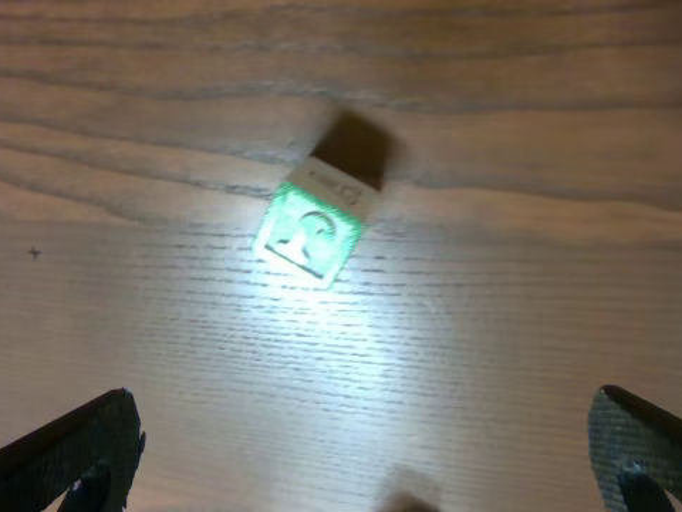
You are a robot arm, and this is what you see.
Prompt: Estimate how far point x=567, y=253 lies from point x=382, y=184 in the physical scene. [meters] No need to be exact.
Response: 0.07

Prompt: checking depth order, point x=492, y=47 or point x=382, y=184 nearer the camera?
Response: point x=492, y=47

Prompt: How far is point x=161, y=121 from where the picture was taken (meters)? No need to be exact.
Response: 0.17

